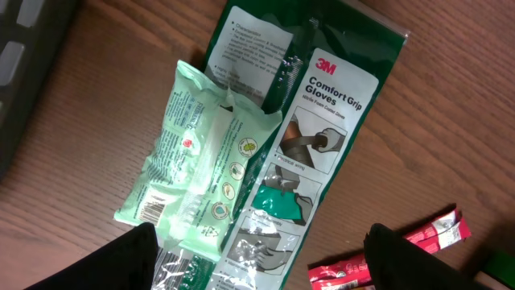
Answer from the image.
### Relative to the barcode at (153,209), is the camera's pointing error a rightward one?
yes

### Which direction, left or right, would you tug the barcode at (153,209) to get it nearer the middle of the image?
right

